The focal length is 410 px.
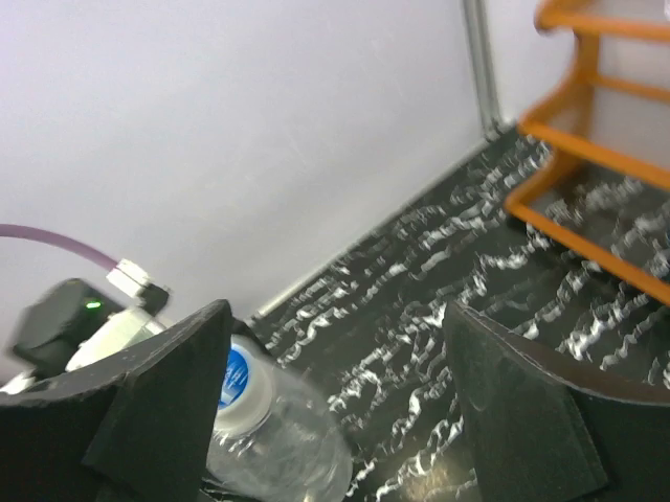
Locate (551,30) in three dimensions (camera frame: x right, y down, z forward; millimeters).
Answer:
(265, -281, 506)

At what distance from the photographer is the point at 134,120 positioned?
56.0 centimetres

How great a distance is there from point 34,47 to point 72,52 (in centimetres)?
3.8

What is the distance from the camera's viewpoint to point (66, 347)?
0.27 metres

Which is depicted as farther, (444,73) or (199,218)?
(444,73)

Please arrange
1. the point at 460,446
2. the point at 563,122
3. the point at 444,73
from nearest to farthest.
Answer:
the point at 460,446, the point at 563,122, the point at 444,73

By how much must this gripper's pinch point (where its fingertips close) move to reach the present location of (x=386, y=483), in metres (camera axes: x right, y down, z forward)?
(0.062, 0.271, 0.367)

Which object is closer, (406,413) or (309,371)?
(406,413)

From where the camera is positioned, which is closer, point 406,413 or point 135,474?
point 135,474

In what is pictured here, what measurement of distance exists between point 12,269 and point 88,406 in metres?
0.67

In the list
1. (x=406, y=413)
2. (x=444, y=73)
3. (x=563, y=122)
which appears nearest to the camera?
(x=406, y=413)

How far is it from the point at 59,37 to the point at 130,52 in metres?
0.07

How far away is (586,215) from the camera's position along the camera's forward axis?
2.100 ft

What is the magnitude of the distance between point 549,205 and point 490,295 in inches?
7.70

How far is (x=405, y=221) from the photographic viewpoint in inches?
30.71

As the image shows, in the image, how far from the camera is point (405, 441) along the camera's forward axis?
53.9 cm

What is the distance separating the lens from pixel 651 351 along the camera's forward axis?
49.4 cm

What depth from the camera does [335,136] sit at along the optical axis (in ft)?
2.38

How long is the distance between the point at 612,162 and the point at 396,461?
1.518 ft

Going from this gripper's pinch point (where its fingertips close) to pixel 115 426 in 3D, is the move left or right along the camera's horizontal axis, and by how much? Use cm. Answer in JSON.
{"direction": "left", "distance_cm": 3.9}

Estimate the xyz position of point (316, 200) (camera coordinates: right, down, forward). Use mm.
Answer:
(-43, -105, 780)

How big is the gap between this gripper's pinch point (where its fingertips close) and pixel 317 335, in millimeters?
561

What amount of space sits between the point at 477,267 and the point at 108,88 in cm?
58.9

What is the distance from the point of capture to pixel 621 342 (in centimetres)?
51.3

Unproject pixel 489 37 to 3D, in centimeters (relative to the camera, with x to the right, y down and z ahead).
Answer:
(27.3, -39.8, 73.9)

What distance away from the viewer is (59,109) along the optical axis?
1.687ft

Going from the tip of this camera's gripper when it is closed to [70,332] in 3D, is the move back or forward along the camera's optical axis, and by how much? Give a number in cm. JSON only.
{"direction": "forward", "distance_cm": 11.9}
